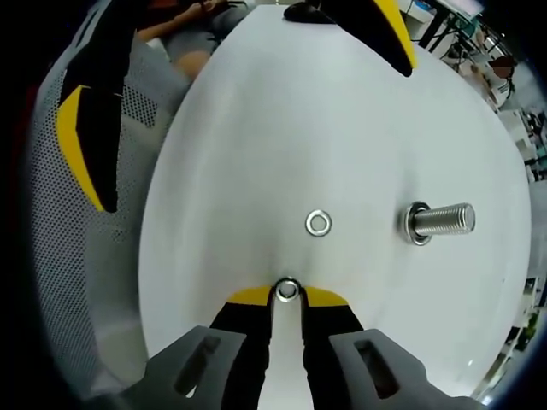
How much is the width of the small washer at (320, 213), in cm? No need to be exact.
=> 2 centimetres
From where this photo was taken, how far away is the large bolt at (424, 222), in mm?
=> 100 millimetres
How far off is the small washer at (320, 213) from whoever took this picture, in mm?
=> 131 millimetres
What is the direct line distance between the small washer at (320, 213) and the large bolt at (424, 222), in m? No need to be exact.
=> 0.08 metres
